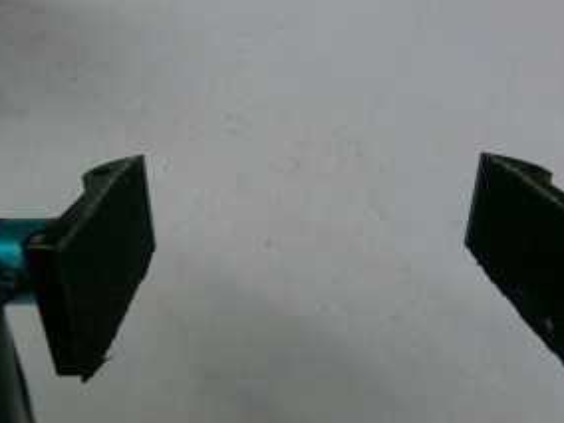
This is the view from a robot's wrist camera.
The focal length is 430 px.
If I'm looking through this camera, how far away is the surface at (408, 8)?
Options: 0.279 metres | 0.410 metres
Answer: 0.279 metres
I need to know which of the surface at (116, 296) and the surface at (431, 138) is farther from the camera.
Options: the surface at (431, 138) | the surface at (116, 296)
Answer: the surface at (431, 138)
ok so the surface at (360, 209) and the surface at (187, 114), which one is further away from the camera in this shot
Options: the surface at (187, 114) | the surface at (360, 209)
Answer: the surface at (187, 114)
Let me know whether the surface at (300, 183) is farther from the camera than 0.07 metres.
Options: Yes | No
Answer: Yes
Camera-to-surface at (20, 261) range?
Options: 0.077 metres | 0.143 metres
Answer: 0.077 metres
